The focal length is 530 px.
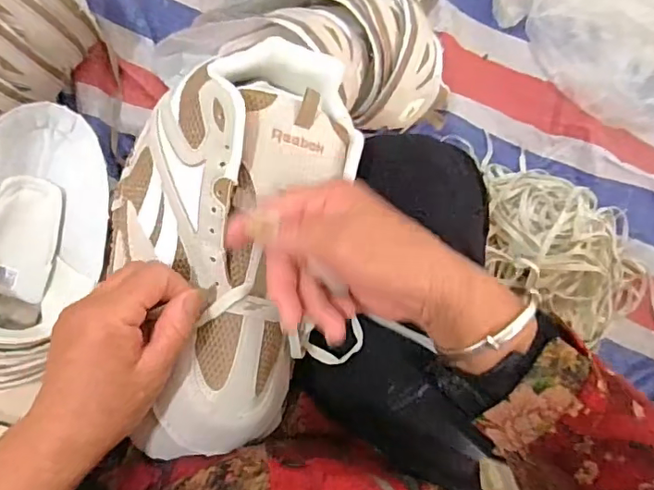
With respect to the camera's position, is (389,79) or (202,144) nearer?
(202,144)

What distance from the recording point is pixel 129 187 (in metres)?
0.357

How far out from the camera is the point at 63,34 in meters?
0.587

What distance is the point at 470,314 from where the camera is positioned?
0.285m

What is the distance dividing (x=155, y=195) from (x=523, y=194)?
0.524 meters

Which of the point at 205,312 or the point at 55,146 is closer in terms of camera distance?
the point at 205,312

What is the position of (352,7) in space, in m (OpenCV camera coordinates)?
(0.029, -0.270, 0.608)

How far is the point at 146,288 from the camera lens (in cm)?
29.9

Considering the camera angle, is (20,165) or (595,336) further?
(595,336)

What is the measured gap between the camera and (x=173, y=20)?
71.4 centimetres

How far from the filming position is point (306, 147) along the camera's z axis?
0.341 meters

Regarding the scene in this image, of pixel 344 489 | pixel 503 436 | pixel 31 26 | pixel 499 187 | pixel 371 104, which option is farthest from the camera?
pixel 499 187

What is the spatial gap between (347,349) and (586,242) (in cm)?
44.1

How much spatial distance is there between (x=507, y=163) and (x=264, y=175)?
563 millimetres

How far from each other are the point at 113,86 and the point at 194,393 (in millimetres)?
540

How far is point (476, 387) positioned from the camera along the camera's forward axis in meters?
0.309

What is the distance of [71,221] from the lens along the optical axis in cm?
59.8

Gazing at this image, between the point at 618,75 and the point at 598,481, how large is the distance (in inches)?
23.77

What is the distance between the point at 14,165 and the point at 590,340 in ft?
2.503

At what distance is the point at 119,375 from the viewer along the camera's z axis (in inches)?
11.01

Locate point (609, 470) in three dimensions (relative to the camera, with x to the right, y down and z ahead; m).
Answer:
(0.148, 0.118, 0.290)

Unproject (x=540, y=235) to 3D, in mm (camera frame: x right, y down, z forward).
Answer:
(265, -12, 681)

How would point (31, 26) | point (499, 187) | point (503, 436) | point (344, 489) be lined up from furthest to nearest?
point (499, 187) > point (31, 26) > point (503, 436) > point (344, 489)
